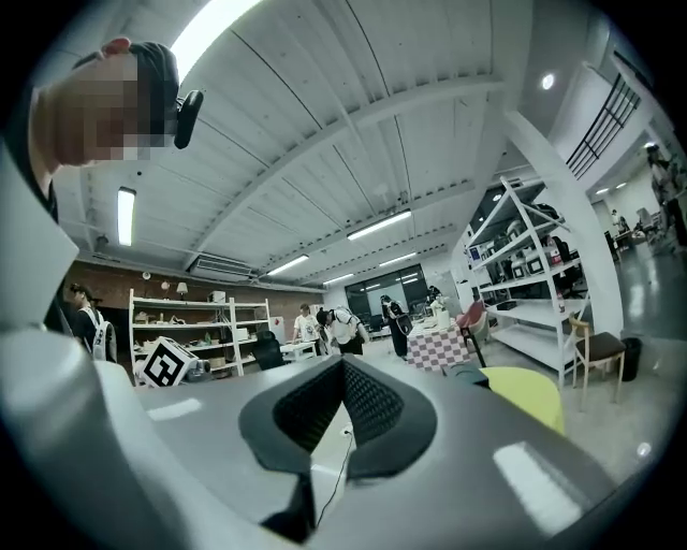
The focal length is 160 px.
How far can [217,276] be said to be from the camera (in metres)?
3.385

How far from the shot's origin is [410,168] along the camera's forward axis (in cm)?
196.9

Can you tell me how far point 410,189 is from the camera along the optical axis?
242.9cm

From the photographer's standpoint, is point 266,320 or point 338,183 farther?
point 266,320

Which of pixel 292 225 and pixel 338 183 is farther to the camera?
pixel 292 225

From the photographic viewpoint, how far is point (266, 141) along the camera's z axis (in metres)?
1.265

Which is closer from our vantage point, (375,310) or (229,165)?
(229,165)

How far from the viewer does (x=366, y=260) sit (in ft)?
16.645

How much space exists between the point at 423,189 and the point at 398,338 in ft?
9.670

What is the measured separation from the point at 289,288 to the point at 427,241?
183.26 inches

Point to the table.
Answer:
[529, 394]

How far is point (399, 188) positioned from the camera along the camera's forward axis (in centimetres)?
237.3

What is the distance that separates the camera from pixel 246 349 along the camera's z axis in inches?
137.04

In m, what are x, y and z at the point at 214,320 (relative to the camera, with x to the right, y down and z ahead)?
(-2.955, 1.047, 3.058)

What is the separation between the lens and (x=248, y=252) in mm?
3337

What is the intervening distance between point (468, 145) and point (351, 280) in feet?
15.894

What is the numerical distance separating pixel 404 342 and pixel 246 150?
400.6 cm

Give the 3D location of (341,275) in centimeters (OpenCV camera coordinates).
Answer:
(-3.2, 1.5, 536.5)
